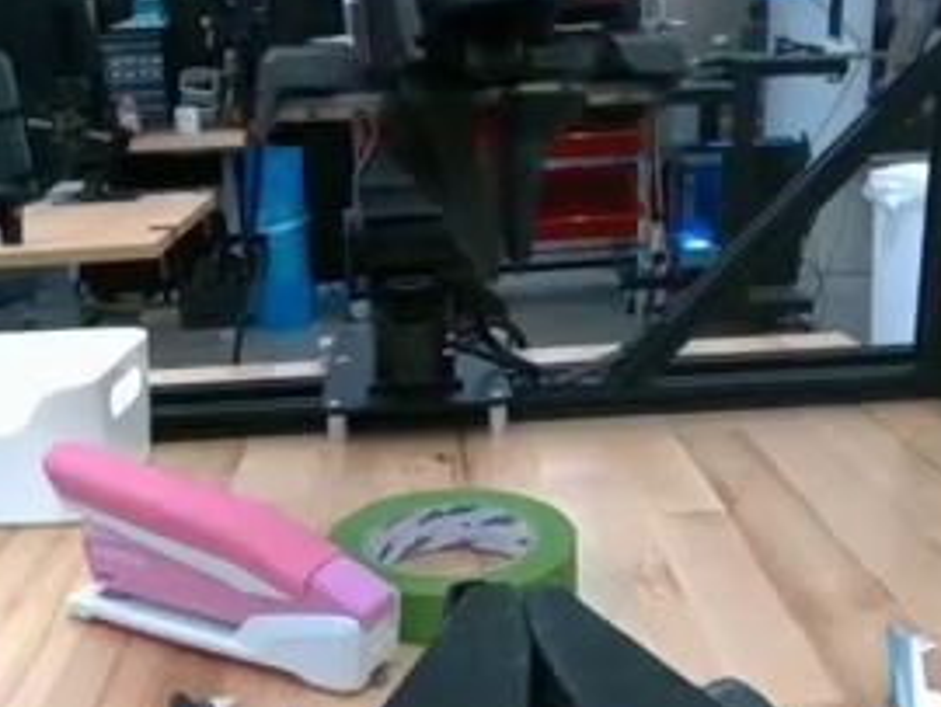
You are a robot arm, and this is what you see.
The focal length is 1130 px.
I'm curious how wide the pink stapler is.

6.8 cm

